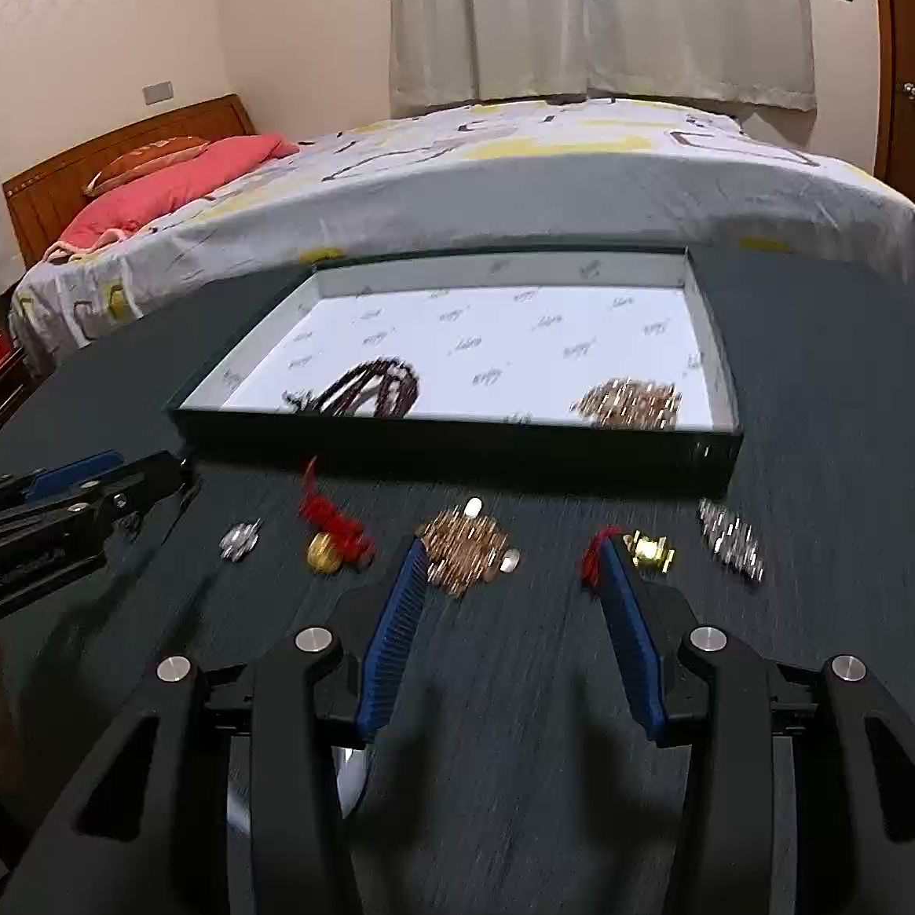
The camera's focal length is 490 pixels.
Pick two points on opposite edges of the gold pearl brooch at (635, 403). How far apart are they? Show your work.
Real size ≈ 5.6 cm
Opposite edges: (577, 400), (679, 406)
Size in the image = √((679 − 577)² + (406 − 400)²) = 102 px
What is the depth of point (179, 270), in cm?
67.0
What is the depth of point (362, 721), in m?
0.058
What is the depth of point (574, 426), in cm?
19.7
